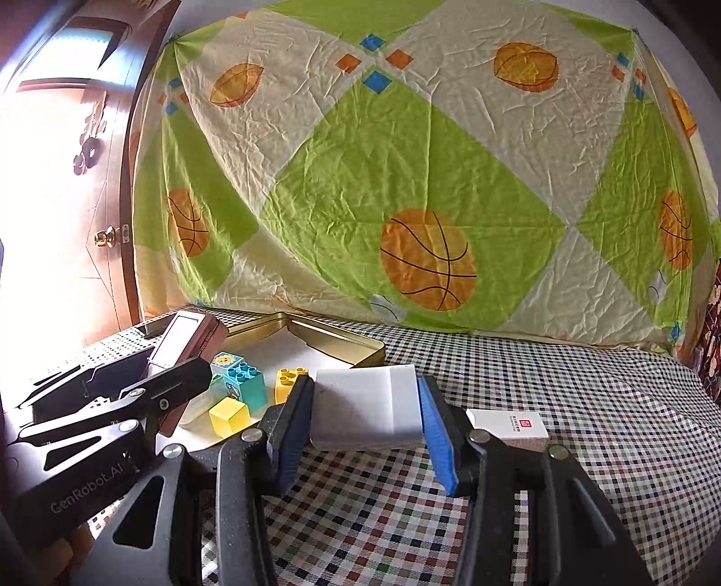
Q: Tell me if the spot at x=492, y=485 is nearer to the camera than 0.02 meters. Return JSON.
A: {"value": false}
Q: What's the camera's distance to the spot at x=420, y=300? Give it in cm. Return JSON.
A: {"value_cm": 43.9}
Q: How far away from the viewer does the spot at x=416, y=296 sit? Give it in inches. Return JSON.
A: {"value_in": 17.2}
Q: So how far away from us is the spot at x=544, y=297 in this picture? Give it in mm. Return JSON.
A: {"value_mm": 382}
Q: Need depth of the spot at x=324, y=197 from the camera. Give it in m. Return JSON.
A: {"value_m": 0.424}
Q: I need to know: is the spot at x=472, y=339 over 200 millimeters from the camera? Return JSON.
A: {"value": true}
